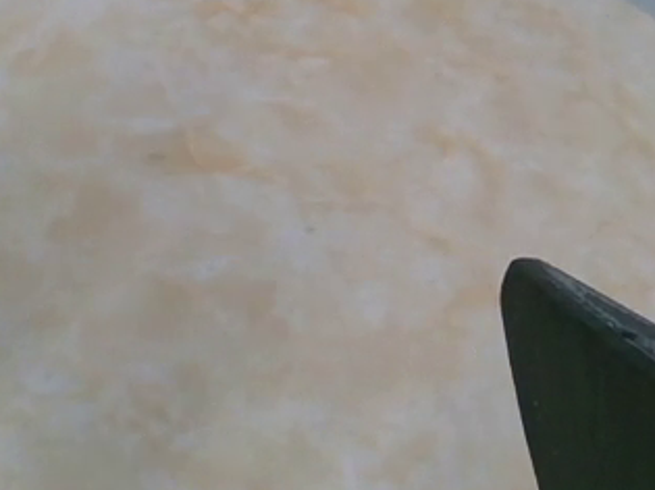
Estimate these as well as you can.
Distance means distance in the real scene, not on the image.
est. distance the point at <5, 250> to the point at <23, 443>: 92 mm
deeper of the point at <23, 443> and the point at <379, 123>: the point at <379, 123>
the point at <125, 169> z distance from camera: 454 mm
dist the point at <125, 169> to the point at <208, 233>: 55 mm
the point at <5, 250> depth from viewpoint: 429 mm
the point at <508, 430> range from camera: 444 mm
the point at <433, 403> depth estimate: 442 mm
